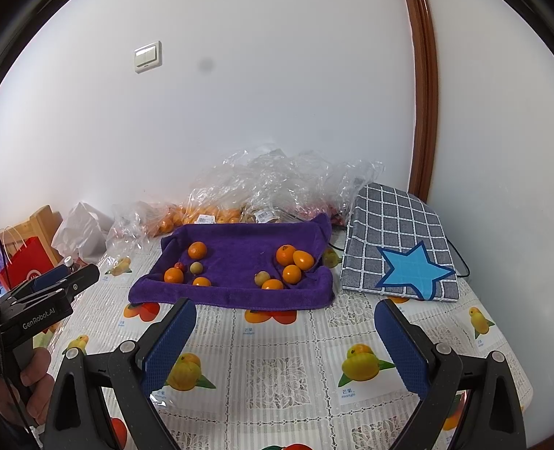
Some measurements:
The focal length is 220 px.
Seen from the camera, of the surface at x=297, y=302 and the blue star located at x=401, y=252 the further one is the blue star located at x=401, y=252.
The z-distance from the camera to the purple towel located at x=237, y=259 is 18.1 inches.
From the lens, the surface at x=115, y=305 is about 13.7 inches away.
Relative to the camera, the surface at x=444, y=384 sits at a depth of 1.6 inches.
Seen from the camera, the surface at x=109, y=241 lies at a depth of 17.8 inches.
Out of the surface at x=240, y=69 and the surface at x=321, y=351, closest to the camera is the surface at x=321, y=351.
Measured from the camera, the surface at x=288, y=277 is 14.9 inches away.
